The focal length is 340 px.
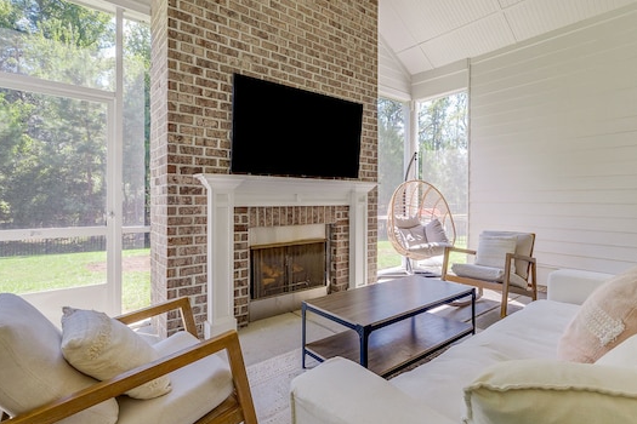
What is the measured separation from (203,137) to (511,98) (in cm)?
378

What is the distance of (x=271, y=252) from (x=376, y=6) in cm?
302

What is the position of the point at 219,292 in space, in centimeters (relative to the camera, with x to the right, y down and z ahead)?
(-79, 65, 281)

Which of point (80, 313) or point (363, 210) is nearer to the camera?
point (80, 313)

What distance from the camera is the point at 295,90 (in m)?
3.16

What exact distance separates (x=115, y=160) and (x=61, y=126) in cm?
44

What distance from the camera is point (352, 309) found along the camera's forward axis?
2.11 m

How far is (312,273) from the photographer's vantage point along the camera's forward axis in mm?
3551

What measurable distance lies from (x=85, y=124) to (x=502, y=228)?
4.67 meters

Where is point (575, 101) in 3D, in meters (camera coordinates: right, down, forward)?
(2.92, -1.26, 3.62)

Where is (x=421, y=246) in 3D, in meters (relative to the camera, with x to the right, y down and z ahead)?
(1.36, 0.45, 4.35)

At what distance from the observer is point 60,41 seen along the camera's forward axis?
289 centimetres

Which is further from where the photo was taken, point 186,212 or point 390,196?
point 390,196

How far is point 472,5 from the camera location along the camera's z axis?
157 inches

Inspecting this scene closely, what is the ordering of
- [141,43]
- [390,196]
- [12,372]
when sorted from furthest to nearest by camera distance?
1. [390,196]
2. [141,43]
3. [12,372]

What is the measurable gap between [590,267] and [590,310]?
3116 millimetres

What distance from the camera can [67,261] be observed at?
2925mm

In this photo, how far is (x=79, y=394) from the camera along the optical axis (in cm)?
103

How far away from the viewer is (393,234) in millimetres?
4548

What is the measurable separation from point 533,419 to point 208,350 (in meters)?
1.09

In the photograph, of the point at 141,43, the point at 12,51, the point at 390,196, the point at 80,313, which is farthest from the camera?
the point at 390,196

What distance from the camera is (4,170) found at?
2.67m
